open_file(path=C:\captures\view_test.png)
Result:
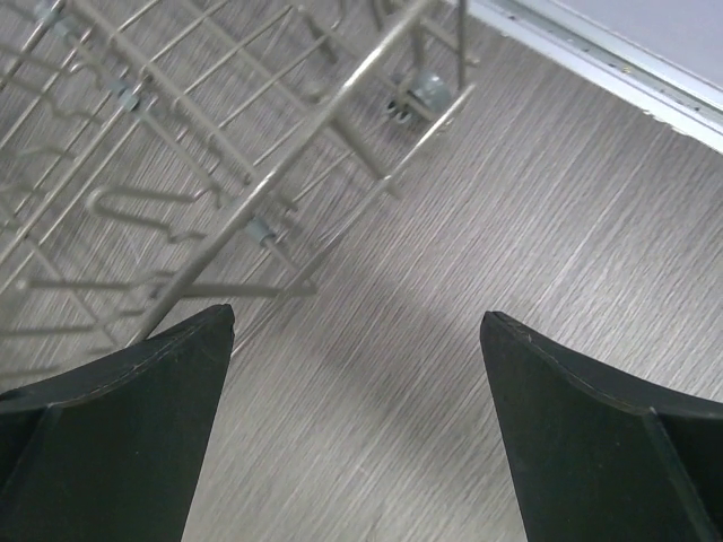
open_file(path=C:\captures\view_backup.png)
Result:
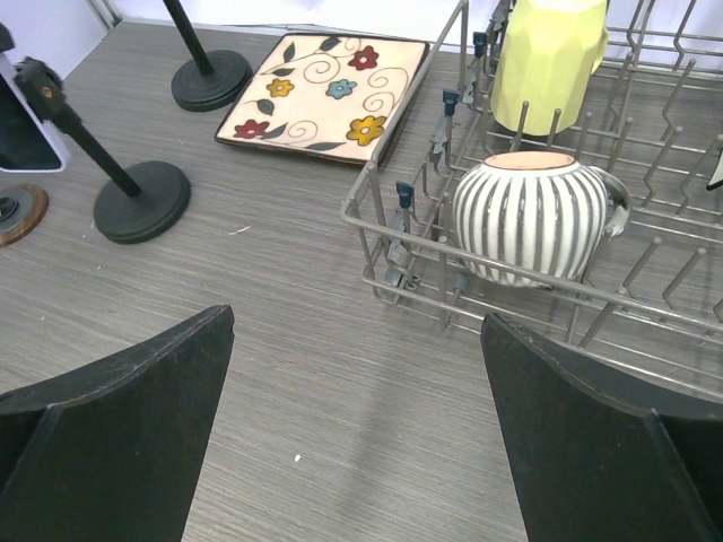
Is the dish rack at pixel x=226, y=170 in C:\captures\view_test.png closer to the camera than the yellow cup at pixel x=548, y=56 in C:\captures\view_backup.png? Yes
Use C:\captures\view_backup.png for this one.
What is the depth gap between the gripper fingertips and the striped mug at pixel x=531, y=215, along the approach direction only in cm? 11.6 cm
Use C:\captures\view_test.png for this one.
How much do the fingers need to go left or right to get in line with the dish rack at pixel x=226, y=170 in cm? Left 8.7 cm
